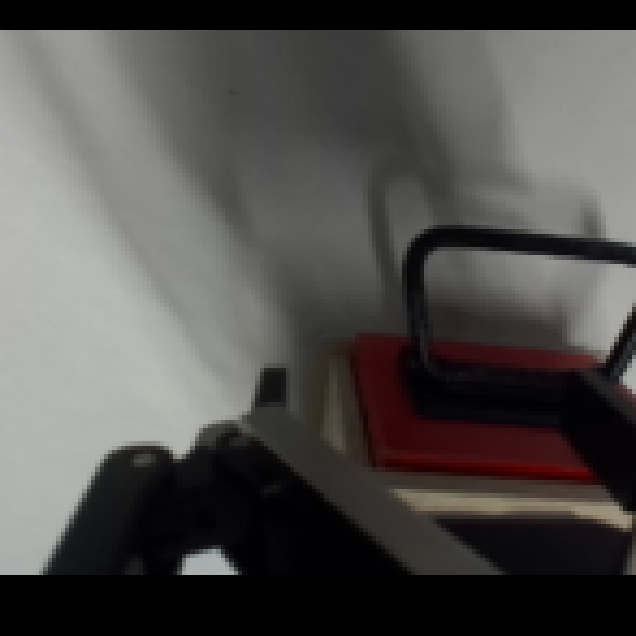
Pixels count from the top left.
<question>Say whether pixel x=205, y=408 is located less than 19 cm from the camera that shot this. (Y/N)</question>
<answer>N</answer>
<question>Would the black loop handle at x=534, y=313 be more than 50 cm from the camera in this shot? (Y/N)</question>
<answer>N</answer>
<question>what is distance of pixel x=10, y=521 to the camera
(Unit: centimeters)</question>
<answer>30.3 cm</answer>
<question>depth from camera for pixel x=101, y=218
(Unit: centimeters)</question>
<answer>23.4 cm</answer>
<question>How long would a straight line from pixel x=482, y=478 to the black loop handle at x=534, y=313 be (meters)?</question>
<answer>0.112 m</answer>
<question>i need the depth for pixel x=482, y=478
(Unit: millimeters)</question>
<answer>173 mm</answer>
